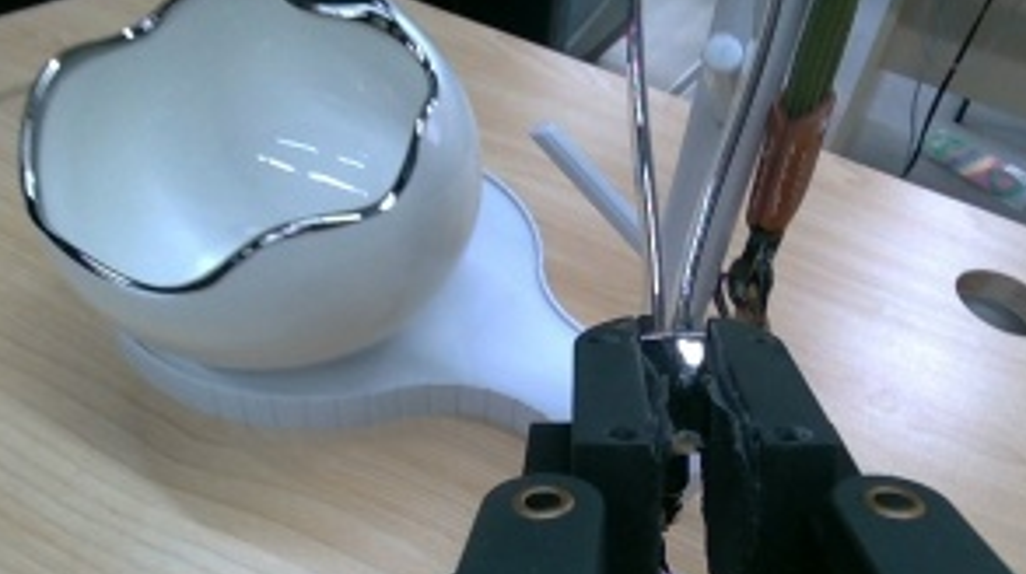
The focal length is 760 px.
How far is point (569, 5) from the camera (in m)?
1.546
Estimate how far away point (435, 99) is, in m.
0.221
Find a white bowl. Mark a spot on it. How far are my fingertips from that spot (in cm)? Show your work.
Where the fingertips would meet: pixel (671, 386), depth ≈ 11.2 cm
White bowl: pixel (250, 138), depth ≈ 27.9 cm
Forward = object depth - fingertip depth = 27.9 - 11.2 = 16.7 cm
Right of the fingertips ≈ -14.2 cm
Down from the fingertips ≈ -8.2 cm
Total distance = √(forward² + right² + down²) = √(16.7² + (-14.2)² + (-8.2)²) = 23.4 cm
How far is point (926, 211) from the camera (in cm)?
42.6
